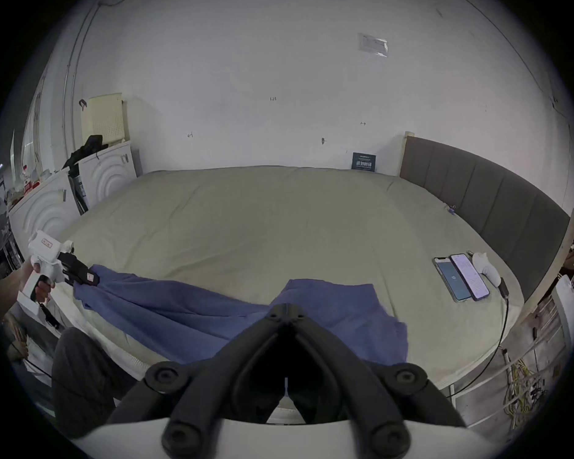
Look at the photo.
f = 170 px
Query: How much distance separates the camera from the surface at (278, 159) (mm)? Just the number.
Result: 1149
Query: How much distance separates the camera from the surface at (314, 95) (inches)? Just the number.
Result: 35
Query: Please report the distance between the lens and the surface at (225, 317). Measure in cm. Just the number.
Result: 24
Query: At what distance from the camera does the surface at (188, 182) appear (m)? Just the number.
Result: 0.82
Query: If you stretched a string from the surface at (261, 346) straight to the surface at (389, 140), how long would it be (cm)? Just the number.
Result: 138
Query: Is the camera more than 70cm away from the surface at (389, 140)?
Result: yes
